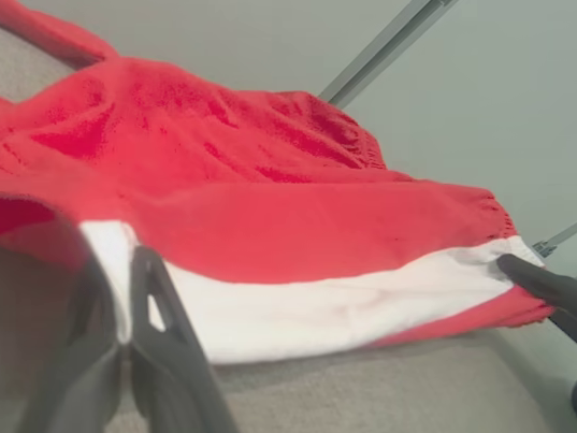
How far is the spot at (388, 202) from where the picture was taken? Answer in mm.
approx. 281 millimeters
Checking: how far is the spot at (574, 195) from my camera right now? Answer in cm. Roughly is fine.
approx. 135 centimeters
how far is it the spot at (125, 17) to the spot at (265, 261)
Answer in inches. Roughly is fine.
approx. 15 inches
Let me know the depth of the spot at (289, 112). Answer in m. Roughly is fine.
approx. 0.28 meters
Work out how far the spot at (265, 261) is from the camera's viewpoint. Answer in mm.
approx. 207 millimeters
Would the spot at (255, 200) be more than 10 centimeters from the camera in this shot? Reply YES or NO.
YES
